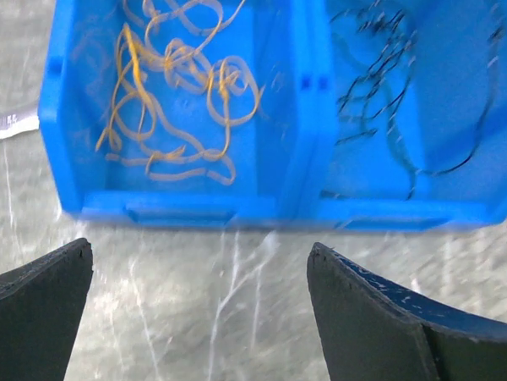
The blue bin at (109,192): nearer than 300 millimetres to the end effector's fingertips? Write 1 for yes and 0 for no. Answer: 1
